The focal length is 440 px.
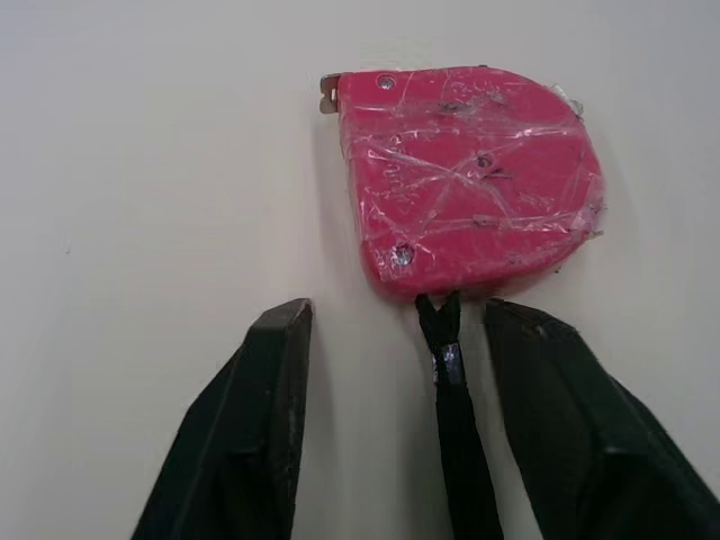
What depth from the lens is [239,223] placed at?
0.115 m

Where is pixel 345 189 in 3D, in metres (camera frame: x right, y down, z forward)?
(-0.004, -0.022, 0.120)

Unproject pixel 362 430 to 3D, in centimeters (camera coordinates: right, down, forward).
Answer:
(0.1, 3.5, 9.5)

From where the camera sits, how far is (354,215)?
10.9 cm

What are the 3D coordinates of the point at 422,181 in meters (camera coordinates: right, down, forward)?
(0.014, -0.020, 0.099)

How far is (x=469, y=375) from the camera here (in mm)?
101

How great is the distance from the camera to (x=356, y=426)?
3.77 inches

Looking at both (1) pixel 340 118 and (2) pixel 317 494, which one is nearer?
(2) pixel 317 494

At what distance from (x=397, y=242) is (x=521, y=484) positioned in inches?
2.21

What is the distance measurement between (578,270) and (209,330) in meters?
0.093

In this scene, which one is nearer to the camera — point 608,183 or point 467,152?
point 467,152

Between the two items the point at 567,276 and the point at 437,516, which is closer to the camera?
the point at 437,516

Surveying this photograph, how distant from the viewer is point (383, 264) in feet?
0.312

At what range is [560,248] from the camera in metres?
0.094

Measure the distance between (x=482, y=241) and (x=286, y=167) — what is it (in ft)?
0.191

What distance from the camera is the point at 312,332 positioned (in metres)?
0.104

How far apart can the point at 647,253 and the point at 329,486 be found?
0.098 m

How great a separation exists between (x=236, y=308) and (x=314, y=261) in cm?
2.2

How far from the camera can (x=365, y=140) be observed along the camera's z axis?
0.104m

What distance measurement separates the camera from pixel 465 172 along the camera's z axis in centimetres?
10.0

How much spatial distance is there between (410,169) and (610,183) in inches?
2.48
